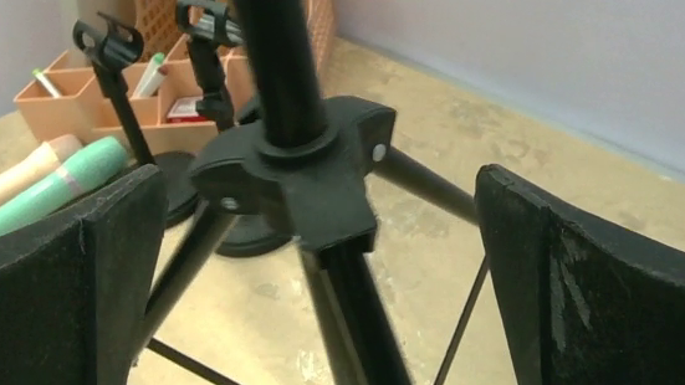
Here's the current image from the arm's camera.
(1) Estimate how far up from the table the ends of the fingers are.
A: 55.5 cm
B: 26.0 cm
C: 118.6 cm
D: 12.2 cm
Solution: B
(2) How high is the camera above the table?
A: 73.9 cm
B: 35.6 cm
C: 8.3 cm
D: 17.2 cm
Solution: B
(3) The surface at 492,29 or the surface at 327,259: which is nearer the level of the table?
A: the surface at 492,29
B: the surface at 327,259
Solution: A
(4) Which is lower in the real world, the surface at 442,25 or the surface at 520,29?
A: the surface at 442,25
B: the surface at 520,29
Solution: A
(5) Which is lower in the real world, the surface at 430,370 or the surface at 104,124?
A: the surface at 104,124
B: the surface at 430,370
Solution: B
